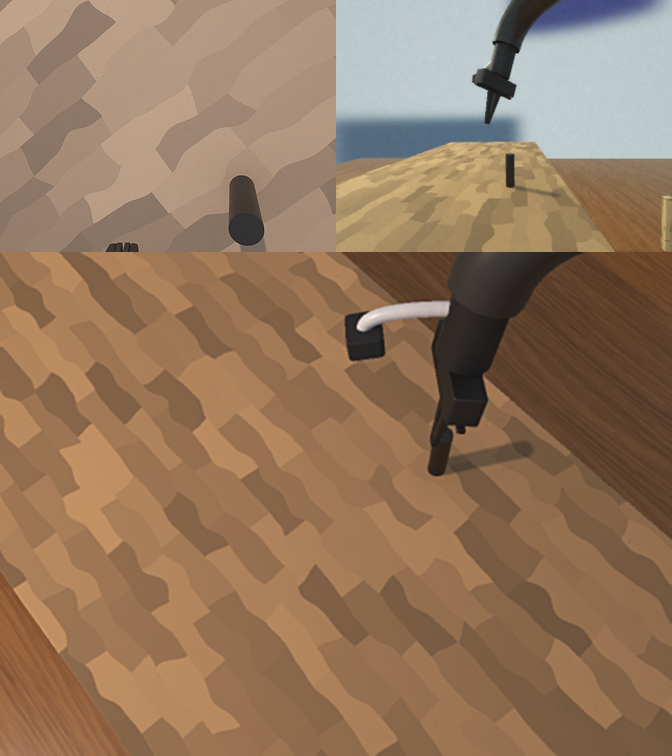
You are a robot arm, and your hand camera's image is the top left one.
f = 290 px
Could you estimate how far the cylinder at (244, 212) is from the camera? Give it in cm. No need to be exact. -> 20 centimetres
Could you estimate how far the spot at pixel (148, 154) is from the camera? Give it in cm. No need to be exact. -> 30 centimetres
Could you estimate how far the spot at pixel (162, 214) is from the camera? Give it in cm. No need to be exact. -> 31 centimetres
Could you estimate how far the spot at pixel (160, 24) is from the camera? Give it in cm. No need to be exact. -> 28 centimetres
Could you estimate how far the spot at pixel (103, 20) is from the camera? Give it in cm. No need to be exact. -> 30 centimetres
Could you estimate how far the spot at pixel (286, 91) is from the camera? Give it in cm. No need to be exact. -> 27 centimetres
